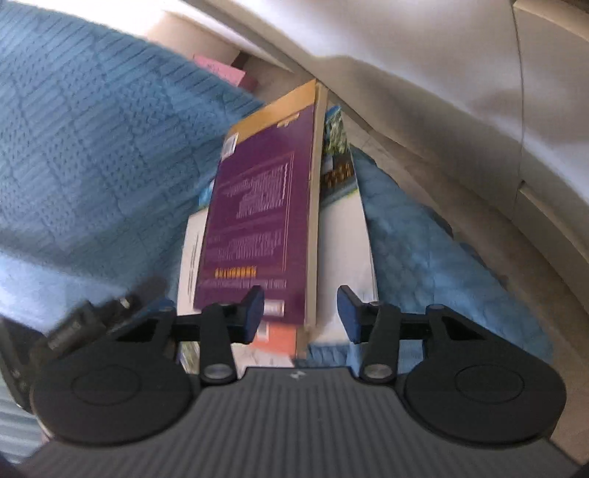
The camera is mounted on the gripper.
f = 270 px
Question: How far off is the orange cover at (x=276, y=340) from whoever took this picture?
(A) 18.4 centimeters
(B) 13.1 centimeters
Answer: (A) 18.4 centimeters

Question: How far off is pixel (x=196, y=77) from whoever took this picture?
(A) 54.6 centimeters
(B) 25.4 centimeters
(C) 80.1 centimeters
(D) 37.2 centimeters
Answer: (B) 25.4 centimeters

Question: How far off is the purple book at (x=258, y=206) from whoever took this picture?
(A) 12.9 centimeters
(B) 22.7 centimeters
Answer: (B) 22.7 centimeters

Question: How far off is pixel (x=360, y=202) from whoever took this picture?
(A) 18.0 centimeters
(B) 35.9 centimeters
Answer: (A) 18.0 centimeters

Question: How far off is pixel (x=198, y=116) from whoever took this picture?
(A) 18.8 centimeters
(B) 28.8 centimeters
Answer: (B) 28.8 centimeters

Question: How far off is pixel (x=362, y=75) from whoever took this picture?
(A) 28.6 centimeters
(B) 48.2 centimeters
(C) 16.9 centimeters
(D) 81.4 centimeters
Answer: (A) 28.6 centimeters

